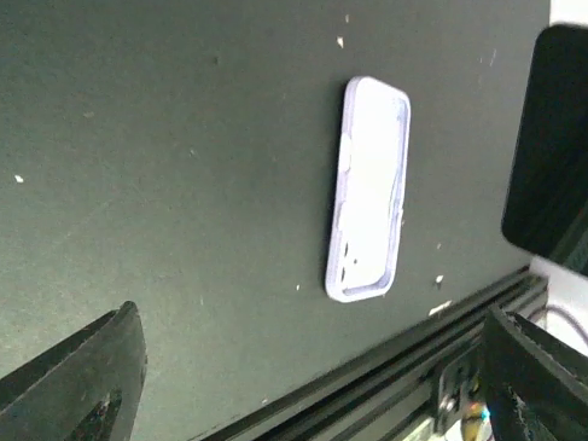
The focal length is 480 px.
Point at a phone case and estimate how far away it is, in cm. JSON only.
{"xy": [376, 109], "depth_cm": 34.2}
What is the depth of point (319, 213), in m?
0.308
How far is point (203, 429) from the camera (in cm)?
24.7
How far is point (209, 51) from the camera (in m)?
0.235
